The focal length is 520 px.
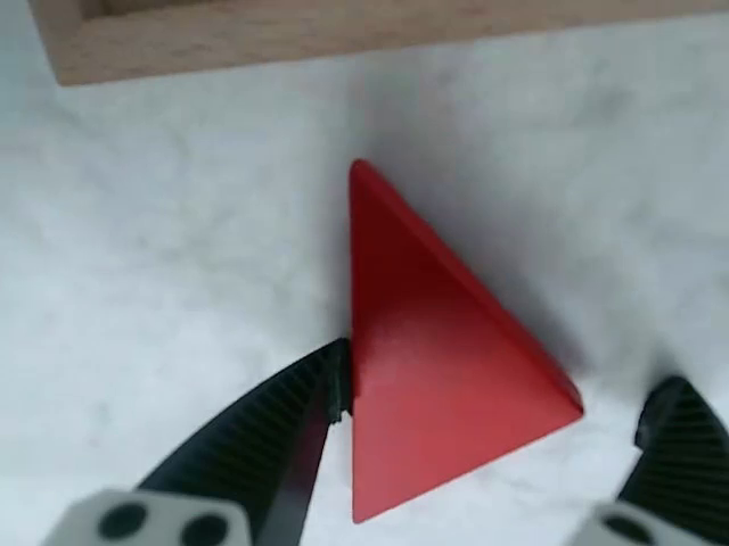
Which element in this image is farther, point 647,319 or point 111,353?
point 111,353

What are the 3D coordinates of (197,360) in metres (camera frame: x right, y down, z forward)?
(-0.042, 0.025, 0.135)

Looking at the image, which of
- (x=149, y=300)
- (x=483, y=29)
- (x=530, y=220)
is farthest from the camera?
(x=149, y=300)

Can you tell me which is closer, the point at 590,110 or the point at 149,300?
the point at 590,110

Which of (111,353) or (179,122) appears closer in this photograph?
(179,122)

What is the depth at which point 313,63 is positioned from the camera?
9.6cm

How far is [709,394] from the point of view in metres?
0.12

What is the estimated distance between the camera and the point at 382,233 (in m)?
0.10

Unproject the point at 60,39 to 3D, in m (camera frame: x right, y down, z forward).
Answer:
(-0.053, -0.040, 0.092)

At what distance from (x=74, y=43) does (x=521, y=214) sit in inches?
3.53

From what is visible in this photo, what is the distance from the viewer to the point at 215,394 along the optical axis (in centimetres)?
14.0

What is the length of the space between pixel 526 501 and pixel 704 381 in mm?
56

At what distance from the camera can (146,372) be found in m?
0.14

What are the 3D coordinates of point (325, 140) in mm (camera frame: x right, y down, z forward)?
(-7, -25, 103)

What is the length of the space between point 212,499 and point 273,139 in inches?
2.61

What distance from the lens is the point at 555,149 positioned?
0.325 feet

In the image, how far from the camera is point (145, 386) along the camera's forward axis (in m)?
0.14

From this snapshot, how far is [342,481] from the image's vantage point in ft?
0.49

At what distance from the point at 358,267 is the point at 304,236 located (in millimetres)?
16

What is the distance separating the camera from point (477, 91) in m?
0.10

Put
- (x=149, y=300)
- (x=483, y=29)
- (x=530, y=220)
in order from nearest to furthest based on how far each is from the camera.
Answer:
(x=483, y=29)
(x=530, y=220)
(x=149, y=300)

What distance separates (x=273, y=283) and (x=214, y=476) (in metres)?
0.05
